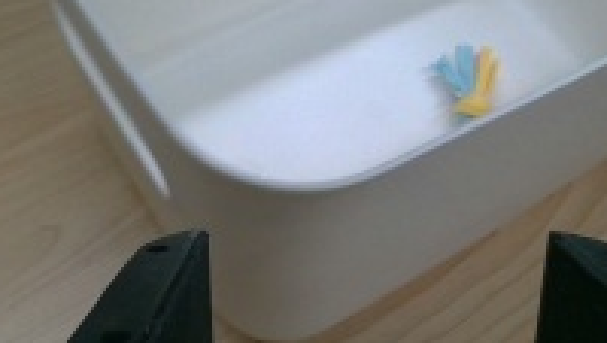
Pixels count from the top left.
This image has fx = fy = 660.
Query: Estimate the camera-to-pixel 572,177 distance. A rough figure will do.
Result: That's 30 cm.
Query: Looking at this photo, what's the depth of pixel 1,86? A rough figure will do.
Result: Approximately 33 cm.
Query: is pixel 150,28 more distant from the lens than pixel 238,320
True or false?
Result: true
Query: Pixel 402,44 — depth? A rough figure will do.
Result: The depth is 36 cm.
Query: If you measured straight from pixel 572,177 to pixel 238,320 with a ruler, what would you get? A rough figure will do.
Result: It's about 17 cm.
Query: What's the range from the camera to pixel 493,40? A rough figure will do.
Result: The camera is 37 cm from pixel 493,40.
